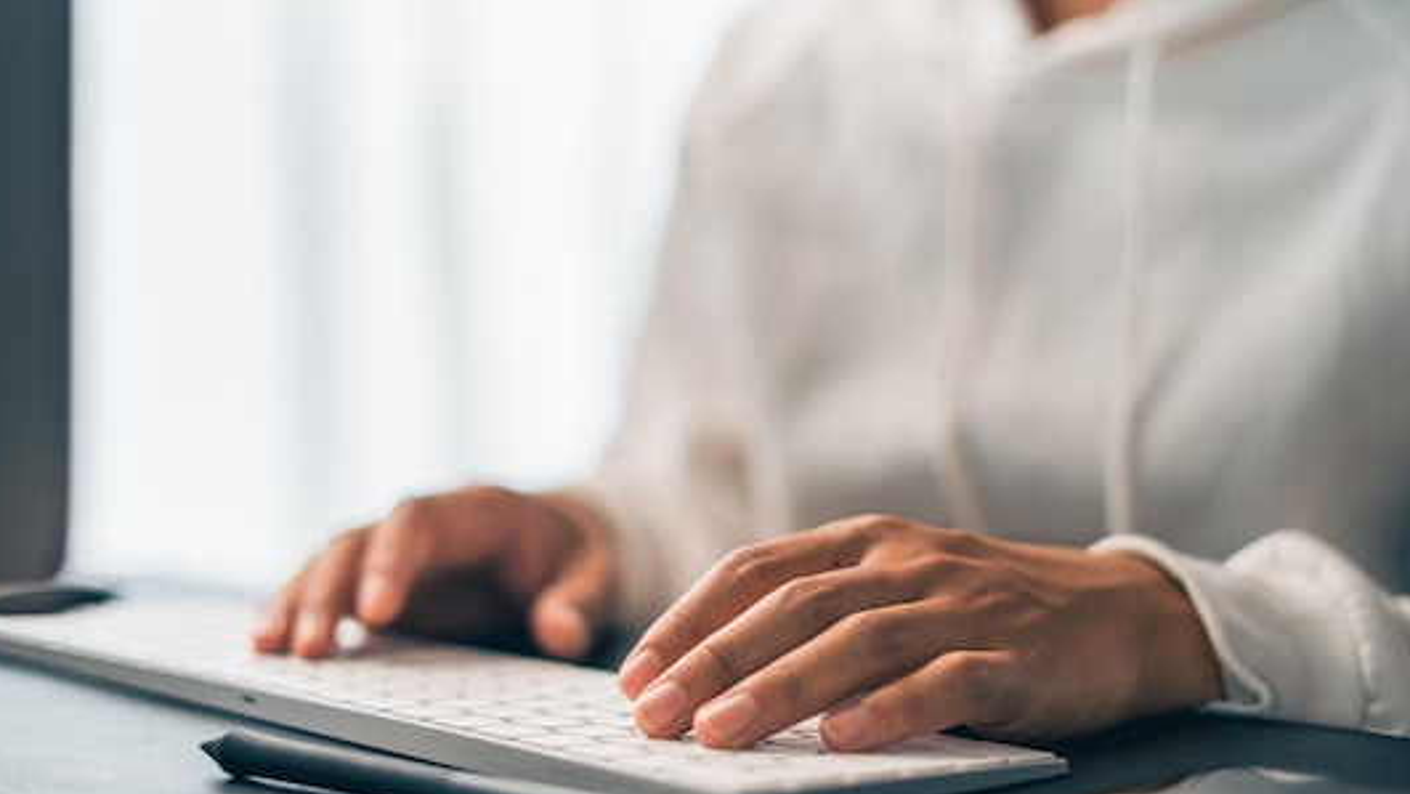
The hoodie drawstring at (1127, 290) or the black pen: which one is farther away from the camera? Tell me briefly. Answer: That's the hoodie drawstring.
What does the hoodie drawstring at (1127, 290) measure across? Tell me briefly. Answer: It measures about 0.7cm.
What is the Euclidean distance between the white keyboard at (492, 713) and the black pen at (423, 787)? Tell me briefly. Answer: approx 10.9cm
